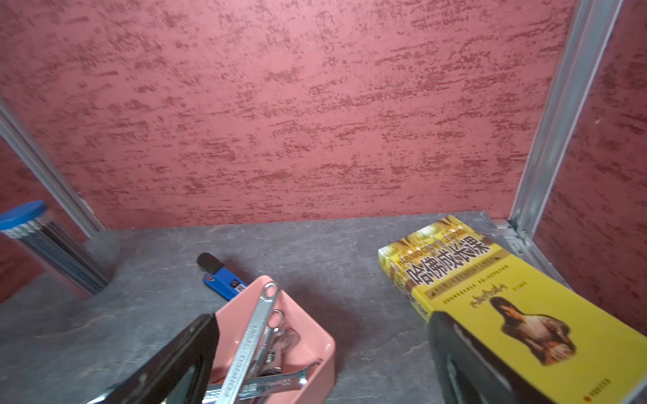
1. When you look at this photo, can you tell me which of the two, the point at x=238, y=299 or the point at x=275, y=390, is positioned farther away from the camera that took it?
The point at x=238, y=299.
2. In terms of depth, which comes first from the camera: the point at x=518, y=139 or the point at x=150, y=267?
The point at x=518, y=139.
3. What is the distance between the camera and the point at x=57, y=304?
50.3 cm.
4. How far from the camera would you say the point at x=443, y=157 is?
46.1 cm.
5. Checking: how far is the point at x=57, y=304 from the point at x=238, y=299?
50.1 cm.
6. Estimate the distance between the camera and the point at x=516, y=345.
26.4 cm.
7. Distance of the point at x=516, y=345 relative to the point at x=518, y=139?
33.8 cm.
